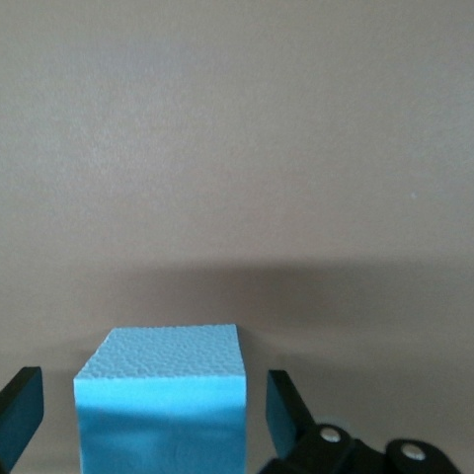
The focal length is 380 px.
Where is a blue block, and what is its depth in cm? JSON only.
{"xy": [162, 390], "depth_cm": 12.6}
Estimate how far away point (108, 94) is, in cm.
18.0
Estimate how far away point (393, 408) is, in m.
0.180
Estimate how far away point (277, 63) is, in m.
0.174
